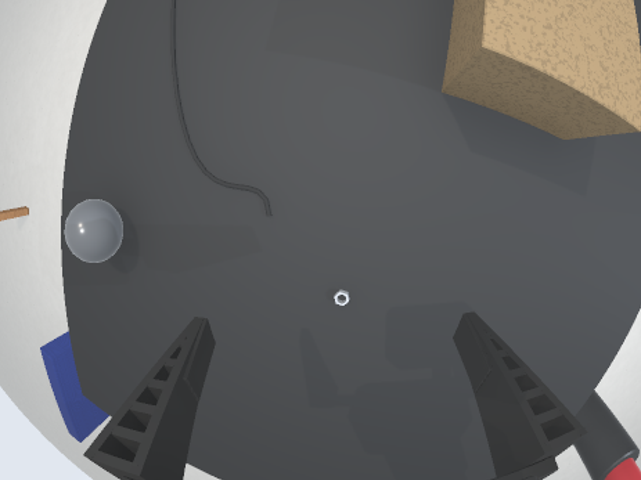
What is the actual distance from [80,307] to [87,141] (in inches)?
7.83

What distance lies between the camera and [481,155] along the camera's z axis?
17.8 cm

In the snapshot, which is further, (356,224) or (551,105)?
(356,224)

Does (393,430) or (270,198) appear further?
(393,430)

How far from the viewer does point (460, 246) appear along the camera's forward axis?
0.637 ft

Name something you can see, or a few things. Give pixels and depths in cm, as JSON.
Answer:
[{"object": "nut", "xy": [344, 293], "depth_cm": 21.0}, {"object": "box", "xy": [540, 36], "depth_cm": 8.6}, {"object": "ball", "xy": [93, 230], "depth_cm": 19.1}]

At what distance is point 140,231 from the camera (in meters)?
0.235

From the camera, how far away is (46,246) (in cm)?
129.3

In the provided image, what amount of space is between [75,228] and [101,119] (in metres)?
0.114

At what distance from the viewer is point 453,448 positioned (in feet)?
0.771

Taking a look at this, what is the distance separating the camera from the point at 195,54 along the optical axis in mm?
193

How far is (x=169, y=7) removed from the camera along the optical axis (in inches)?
7.29

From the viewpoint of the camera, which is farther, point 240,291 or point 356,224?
point 240,291

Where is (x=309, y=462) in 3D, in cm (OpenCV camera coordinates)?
(-1.0, 24.5, 26.7)

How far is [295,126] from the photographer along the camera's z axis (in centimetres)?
19.5

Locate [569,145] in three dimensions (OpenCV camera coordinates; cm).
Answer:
(18.7, -6.8, 16.2)

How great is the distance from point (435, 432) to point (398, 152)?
25.2cm

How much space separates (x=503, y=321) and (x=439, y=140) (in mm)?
146
